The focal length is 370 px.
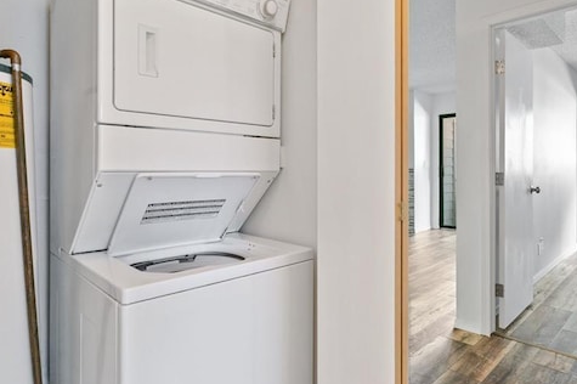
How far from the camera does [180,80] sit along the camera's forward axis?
4.25 ft

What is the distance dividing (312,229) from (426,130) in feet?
19.8

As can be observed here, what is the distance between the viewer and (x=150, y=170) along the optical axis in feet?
4.10

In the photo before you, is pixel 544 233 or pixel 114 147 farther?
pixel 544 233

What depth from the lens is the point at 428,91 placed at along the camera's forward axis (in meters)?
6.56

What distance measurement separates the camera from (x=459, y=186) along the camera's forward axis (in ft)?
8.80

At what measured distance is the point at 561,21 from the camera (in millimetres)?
3021

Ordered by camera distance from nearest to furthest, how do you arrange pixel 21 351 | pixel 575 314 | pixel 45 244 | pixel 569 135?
pixel 21 351 < pixel 45 244 < pixel 575 314 < pixel 569 135

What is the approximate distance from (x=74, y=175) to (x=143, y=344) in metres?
0.70

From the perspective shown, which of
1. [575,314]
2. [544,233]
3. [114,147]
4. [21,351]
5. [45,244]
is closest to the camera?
[114,147]

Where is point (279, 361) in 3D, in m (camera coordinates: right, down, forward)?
(-0.03, 0.60, 1.36)

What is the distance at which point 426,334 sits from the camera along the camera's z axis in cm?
267

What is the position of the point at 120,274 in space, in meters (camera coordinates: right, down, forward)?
(-0.49, 0.24, 1.15)

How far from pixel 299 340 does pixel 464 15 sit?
8.38ft

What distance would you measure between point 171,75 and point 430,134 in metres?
6.50

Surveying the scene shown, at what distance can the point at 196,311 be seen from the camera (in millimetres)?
1125

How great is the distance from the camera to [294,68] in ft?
5.12

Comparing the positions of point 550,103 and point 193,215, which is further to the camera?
point 550,103

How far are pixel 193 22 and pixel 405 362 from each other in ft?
4.56

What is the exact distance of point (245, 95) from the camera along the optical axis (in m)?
1.48

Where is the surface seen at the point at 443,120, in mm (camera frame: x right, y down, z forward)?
(3014, -1379, 6911)

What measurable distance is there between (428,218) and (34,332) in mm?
6661

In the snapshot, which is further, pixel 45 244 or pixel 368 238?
pixel 45 244
